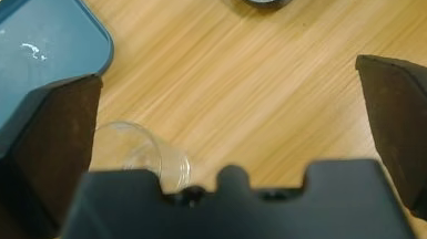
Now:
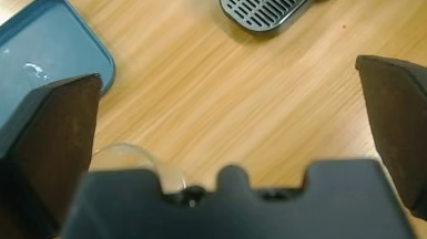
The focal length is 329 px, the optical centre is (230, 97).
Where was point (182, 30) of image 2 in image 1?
[182, 5]
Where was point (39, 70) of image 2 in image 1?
[35, 50]
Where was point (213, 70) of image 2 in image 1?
[215, 46]
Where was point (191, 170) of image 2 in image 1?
[193, 150]
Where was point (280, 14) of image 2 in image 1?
out of view
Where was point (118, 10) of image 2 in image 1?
out of view
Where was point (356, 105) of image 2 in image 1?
hidden
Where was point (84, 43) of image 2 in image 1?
[81, 21]
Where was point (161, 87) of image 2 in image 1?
[161, 65]
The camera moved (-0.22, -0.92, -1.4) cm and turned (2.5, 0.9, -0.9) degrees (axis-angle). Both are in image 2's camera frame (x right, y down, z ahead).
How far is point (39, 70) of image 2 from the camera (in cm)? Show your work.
In image 1: (35, 50)
Lens distortion: small
With the camera's turn undone = (35, 50) rotated by (-2.5, -0.9, 0.9) degrees = (30, 61)
Shift in x = 30 - 39 = -9 px, too small to triangulate
Depth ≈ 39.8 cm
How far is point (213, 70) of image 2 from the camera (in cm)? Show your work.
In image 1: (215, 46)
Lens distortion: small
With the camera's turn undone = (215, 46) rotated by (-2.5, -0.9, 0.9) degrees = (211, 60)
Shift in y = 60 - 70 = -10 px
Pixels from centre = 60 - 97 = -37 px
Depth = (focal length × move down - pixels from centre × move ahead) / shift = (329 × (-0.92) - (-37) × (-1.4)) / (-10) = (-302.68 - 51.8) / (-10) = -354.48 / (-10) = 35.4 cm
